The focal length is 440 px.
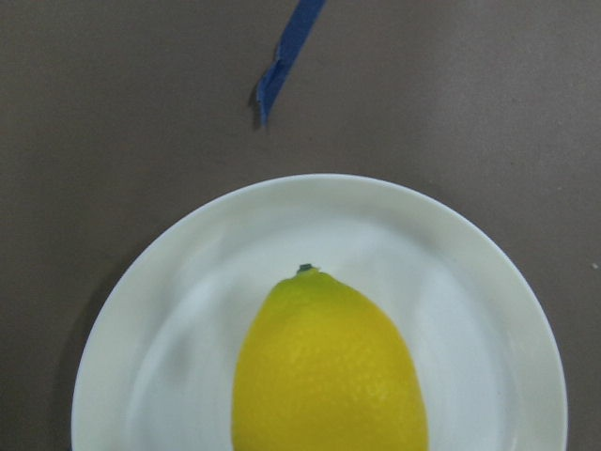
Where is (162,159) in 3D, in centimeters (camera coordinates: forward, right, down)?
(18.1, -5.7, -2.9)

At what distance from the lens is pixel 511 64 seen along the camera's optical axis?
0.190m

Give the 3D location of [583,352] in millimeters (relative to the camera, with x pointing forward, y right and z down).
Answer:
(190, 123, 54)

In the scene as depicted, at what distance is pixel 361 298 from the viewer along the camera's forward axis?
0.543 feet

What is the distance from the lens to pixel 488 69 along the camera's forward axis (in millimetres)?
189

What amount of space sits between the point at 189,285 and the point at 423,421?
0.100 m

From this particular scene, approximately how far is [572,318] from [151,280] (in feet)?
0.581

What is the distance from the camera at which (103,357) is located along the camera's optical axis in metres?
0.162

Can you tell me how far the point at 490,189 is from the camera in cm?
18.8

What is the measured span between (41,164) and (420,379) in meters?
0.176

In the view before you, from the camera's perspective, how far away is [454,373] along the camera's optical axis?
0.580ft

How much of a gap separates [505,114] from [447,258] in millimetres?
70

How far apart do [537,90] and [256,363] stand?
165 millimetres

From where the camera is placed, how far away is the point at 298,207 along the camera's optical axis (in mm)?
171

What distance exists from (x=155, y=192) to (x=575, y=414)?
8.03 inches

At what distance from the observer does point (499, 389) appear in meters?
0.175

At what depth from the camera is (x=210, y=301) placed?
0.174 meters

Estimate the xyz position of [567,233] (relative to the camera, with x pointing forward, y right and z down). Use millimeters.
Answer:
(190, 116, 2)
